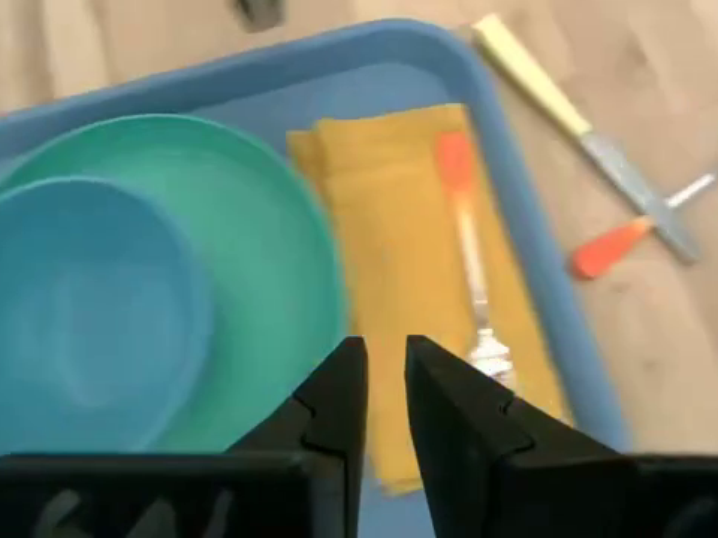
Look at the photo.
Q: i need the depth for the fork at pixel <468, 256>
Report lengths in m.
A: Roughly 0.306 m
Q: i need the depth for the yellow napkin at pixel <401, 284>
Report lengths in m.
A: Roughly 0.304 m
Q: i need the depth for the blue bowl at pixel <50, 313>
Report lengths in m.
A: Roughly 0.272 m
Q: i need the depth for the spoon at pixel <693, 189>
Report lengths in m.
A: Roughly 0.323 m
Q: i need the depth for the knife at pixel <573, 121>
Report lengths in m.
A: Roughly 0.338 m
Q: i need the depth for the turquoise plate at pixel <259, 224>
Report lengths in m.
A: Roughly 0.315 m
